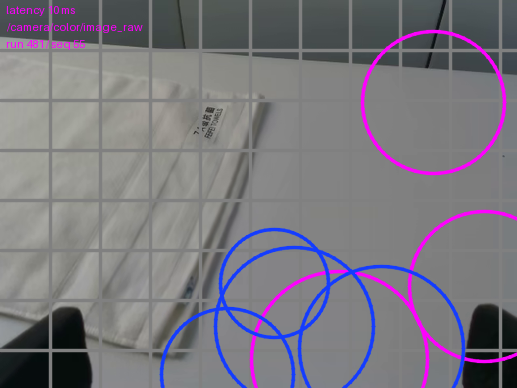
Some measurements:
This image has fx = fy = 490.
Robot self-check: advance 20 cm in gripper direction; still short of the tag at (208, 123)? yep
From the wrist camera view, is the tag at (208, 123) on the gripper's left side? yep
